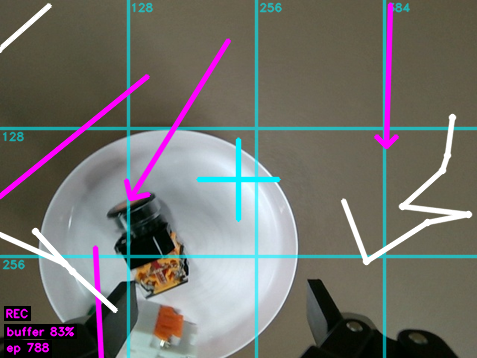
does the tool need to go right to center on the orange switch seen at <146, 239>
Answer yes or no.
no
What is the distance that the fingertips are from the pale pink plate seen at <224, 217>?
7.0 centimeters
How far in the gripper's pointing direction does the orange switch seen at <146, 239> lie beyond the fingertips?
3.1 centimeters
